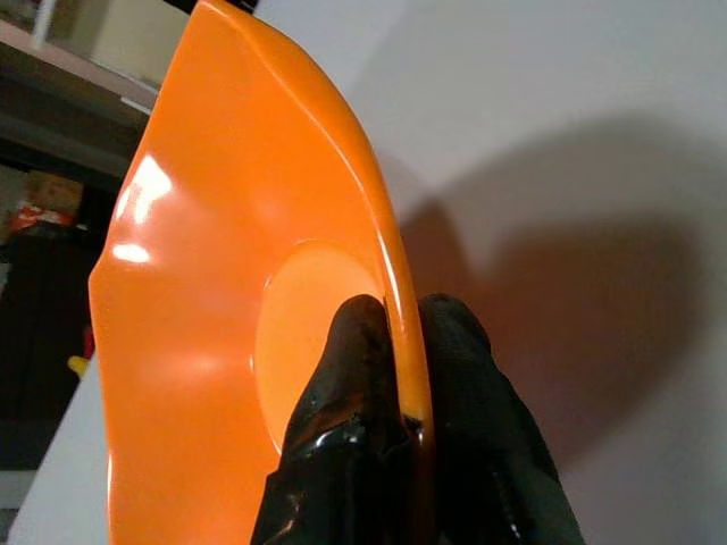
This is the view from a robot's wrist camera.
> Please determine whether the spot at (420, 527) is closer to the camera than the spot at (695, 344).
(A) No (B) Yes
(B)
> Checking: how far is the spot at (140, 201) from my camera right now?
(A) 187 mm (B) 123 mm
(A)
> Say the depth of the spot at (273, 426).
(A) 267 mm (B) 187 mm
(B)
> The spot at (693, 371) or the spot at (444, 108): which one is farther away from the camera?
(A) the spot at (444, 108) (B) the spot at (693, 371)
(A)
